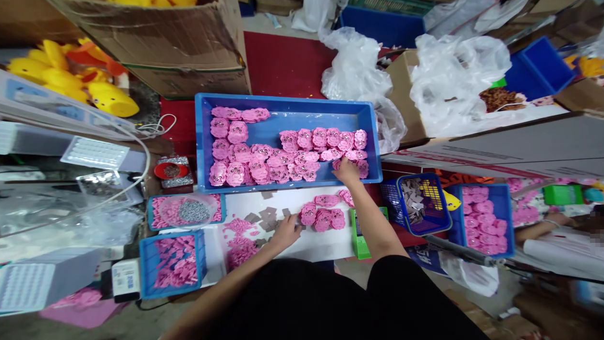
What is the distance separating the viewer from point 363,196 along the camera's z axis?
441 millimetres

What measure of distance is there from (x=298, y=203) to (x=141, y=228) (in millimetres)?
508

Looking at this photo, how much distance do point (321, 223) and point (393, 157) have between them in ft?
1.360

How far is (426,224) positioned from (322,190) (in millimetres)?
426

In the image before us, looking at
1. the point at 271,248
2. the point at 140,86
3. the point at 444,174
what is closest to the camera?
the point at 271,248

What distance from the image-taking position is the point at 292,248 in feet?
1.906

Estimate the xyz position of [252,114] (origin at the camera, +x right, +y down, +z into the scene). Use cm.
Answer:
(-17.7, -26.5, 56.4)

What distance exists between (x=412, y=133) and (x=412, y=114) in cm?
8.6

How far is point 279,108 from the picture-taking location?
0.581 m

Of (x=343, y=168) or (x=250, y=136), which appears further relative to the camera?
(x=250, y=136)

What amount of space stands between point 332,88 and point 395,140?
370 millimetres

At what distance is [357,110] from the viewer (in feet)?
1.998

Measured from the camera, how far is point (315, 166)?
579mm

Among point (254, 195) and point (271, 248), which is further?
point (254, 195)

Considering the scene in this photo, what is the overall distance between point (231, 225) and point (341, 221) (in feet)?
1.301

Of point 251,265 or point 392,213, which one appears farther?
point 392,213

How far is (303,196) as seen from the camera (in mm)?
605

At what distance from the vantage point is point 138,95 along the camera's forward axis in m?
0.519

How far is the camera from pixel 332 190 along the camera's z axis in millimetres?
619

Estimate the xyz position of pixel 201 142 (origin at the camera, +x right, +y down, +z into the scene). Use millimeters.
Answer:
(-300, -108, 472)

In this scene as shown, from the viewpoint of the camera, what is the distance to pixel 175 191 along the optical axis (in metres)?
0.545

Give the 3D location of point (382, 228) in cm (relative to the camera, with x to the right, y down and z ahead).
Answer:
(19.1, 18.4, 36.2)

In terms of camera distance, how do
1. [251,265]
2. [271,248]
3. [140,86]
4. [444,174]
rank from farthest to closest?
[444,174]
[140,86]
[271,248]
[251,265]
